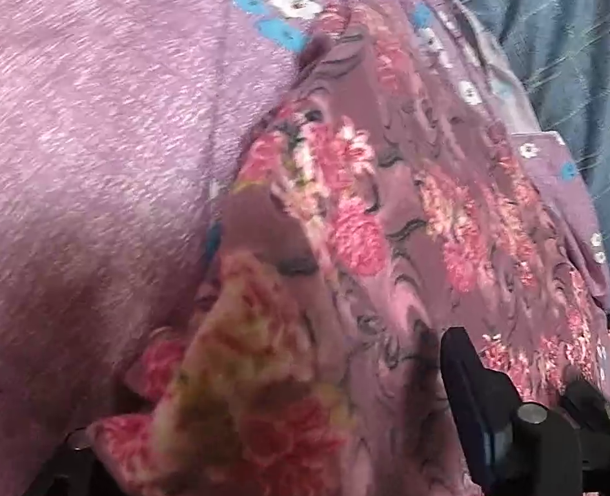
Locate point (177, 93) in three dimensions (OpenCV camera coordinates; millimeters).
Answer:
(-35, -40, 97)

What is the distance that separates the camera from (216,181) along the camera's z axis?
0.10 m

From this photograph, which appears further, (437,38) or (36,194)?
(437,38)

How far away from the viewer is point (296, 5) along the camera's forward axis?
0.16 m

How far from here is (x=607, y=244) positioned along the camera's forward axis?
0.52 metres

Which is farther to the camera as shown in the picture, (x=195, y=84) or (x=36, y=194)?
(x=195, y=84)

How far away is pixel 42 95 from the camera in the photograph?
75 mm

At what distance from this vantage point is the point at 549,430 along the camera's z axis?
0.219ft

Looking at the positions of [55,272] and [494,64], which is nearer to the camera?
[55,272]

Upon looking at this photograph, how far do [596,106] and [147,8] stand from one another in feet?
1.74

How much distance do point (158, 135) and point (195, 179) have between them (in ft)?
0.05

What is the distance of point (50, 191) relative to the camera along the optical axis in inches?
2.88

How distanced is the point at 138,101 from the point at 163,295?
0.158 ft

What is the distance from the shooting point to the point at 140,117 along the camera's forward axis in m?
0.09

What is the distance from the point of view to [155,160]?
0.09 m

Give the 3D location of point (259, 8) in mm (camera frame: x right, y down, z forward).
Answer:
(-22, -98, 143)

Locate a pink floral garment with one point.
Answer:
(385, 213)
